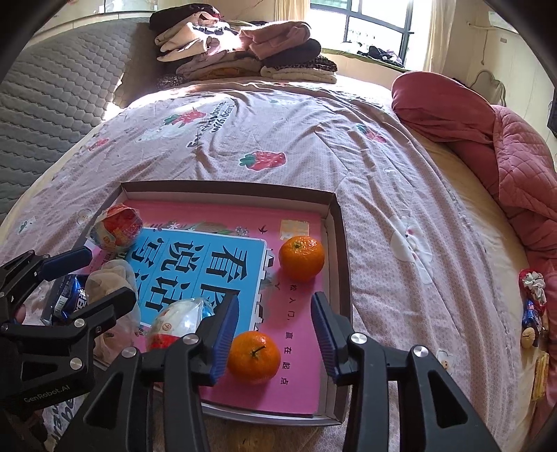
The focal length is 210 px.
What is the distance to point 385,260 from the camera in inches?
8.41

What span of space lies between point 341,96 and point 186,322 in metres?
0.765

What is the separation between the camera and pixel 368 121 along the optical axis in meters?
0.444

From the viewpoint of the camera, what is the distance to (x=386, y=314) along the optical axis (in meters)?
0.173

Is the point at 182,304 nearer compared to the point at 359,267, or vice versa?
the point at 182,304

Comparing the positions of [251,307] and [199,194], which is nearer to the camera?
[251,307]

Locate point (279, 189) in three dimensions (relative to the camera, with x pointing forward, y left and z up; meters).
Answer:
(0.241, -0.003, 0.062)

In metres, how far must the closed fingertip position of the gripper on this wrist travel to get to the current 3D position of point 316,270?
0.061

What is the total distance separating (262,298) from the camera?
0.600 feet

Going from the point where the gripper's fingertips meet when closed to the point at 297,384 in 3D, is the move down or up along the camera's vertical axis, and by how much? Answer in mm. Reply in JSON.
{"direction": "down", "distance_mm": 69}

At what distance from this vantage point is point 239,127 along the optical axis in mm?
392

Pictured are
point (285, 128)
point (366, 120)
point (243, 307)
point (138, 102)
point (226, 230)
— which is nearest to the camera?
point (243, 307)

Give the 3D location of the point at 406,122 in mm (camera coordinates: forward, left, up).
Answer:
(515, -421, 390)

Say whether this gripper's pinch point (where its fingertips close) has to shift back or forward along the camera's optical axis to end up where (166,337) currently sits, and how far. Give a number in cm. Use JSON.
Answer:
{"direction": "back", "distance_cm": 2.1}

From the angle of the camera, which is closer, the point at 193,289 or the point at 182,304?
the point at 182,304

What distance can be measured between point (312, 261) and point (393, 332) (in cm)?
10.1

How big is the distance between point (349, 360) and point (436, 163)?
530mm

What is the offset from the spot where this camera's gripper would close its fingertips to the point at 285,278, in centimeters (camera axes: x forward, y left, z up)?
(6.7, -0.8, 0.4)

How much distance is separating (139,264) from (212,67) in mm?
1143

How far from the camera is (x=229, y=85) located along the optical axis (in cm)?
60.0

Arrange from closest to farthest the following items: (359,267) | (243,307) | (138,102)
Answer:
(243,307), (359,267), (138,102)

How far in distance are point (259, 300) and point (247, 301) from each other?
0.036 ft

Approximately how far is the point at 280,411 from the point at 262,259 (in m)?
0.139

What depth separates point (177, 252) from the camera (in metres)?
0.209

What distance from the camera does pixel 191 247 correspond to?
21.4cm

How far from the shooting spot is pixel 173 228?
231 mm

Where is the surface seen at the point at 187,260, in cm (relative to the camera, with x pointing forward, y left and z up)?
(20.3, 9.0, -1.7)
